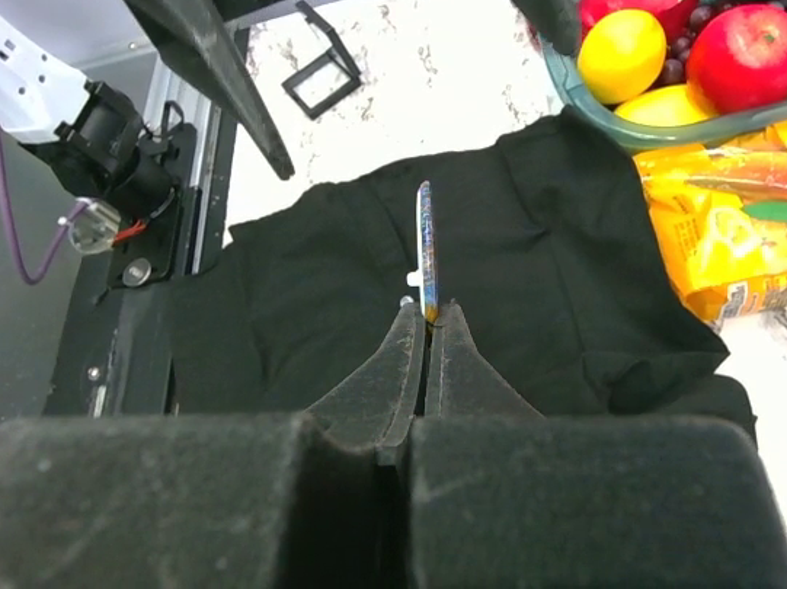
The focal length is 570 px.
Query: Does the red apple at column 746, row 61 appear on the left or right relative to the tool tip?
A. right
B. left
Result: A
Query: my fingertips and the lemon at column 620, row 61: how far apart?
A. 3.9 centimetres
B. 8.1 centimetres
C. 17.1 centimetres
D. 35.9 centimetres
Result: D
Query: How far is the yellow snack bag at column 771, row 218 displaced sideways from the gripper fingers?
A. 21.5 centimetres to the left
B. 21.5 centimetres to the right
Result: B
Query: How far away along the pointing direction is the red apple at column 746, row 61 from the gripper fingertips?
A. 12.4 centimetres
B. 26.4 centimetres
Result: B
